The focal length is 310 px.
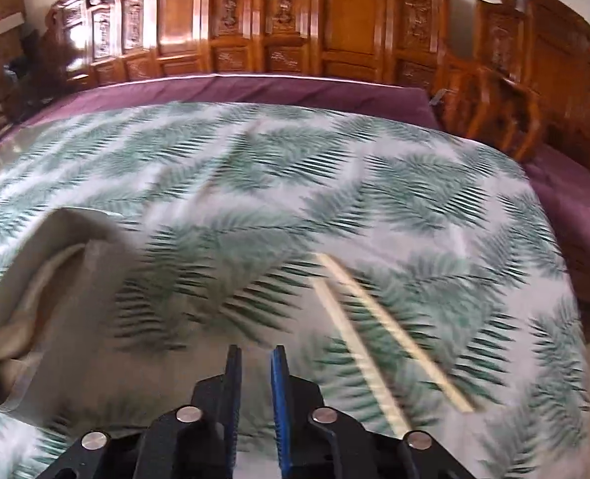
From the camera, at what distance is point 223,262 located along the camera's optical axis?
28.1cm

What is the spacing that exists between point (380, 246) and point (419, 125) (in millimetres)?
610

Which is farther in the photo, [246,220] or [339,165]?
[339,165]

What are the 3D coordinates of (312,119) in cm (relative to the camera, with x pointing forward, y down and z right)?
(49.2, -20.4, 3.3)

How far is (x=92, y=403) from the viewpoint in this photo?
0.585 feet

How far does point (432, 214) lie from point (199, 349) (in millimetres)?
289

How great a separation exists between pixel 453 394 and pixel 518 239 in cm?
23.9

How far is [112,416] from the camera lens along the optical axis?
174 mm

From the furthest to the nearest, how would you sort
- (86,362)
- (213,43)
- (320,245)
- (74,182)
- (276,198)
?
(213,43), (74,182), (276,198), (320,245), (86,362)

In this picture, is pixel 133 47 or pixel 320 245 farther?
pixel 133 47

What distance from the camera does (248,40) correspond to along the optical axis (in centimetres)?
100.6

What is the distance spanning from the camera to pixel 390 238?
0.307 metres

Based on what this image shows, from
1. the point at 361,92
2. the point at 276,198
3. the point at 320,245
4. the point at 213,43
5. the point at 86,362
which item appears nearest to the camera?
the point at 86,362

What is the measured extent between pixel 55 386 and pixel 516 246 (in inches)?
19.66

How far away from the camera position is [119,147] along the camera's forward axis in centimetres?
45.1

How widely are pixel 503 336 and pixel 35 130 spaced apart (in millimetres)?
1107

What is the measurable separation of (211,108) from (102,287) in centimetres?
43.0

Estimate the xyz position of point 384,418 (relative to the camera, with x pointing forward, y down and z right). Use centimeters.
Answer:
(18.7, 12.4, 6.8)

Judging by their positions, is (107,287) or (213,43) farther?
(213,43)

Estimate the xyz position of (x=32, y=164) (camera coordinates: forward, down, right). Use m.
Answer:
(0.462, -0.186, -0.545)

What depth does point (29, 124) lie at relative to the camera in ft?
3.369

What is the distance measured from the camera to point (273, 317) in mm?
242

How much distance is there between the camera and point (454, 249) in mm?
300
